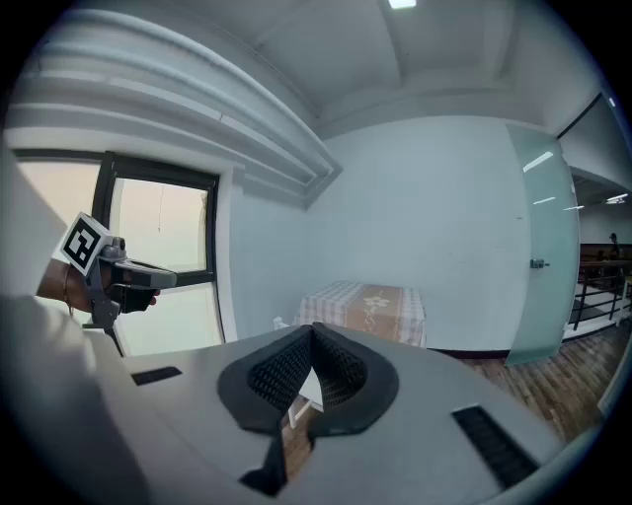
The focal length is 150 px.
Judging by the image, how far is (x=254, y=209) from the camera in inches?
47.69

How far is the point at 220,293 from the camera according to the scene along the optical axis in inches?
42.82

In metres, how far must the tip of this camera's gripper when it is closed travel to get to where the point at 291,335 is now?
0.020

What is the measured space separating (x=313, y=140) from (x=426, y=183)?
1.093 metres

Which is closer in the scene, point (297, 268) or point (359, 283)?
point (359, 283)

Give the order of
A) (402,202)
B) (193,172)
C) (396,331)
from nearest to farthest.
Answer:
(396,331)
(193,172)
(402,202)

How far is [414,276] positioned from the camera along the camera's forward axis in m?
1.224

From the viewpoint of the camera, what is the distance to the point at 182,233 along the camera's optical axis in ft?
3.095

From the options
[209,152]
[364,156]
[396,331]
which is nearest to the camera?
[396,331]

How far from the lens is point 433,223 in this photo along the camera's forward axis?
113.4 cm

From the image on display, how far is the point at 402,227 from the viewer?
128.1cm

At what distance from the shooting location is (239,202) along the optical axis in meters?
1.039

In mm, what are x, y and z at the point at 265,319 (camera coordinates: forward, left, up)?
(1297, 471, -656)

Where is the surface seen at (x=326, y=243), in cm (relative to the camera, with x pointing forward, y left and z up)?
(170.3, -13.2, 7.9)

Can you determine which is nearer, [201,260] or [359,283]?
[201,260]

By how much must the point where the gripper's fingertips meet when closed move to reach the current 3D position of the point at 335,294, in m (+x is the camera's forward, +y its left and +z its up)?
(1.019, -0.165, -0.294)

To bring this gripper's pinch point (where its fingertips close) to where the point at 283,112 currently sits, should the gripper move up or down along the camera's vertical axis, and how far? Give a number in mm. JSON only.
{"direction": "up", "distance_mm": 952}

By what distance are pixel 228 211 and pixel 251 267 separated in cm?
48.8

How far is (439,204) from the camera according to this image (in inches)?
42.90

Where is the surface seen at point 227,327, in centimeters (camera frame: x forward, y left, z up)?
(107.2, 74.0, -66.3)

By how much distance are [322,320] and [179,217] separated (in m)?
1.350

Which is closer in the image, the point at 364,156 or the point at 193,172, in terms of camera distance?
the point at 193,172

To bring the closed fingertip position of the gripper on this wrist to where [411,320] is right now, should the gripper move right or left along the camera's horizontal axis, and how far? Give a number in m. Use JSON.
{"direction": "right", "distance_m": 0.525}

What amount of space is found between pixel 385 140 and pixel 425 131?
0.437 metres

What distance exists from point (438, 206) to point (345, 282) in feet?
3.816

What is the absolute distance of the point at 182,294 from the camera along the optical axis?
37.06 inches

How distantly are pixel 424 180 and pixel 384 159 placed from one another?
45.7 cm
